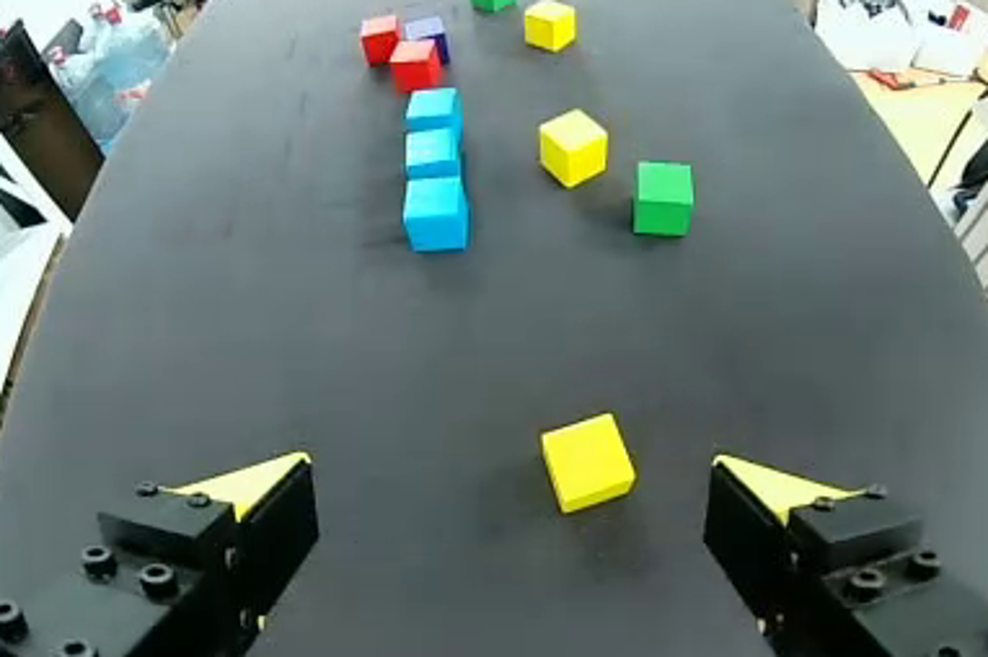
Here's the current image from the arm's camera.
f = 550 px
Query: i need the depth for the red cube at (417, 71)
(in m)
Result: 0.386 metres
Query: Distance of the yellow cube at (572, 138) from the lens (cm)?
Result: 31.1 centimetres
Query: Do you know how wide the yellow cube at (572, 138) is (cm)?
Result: 4.3 centimetres
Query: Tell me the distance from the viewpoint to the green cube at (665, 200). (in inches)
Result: 11.0 inches
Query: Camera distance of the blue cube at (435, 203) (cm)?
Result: 29.0 centimetres
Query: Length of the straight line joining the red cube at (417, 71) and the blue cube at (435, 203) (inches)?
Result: 5.9 inches
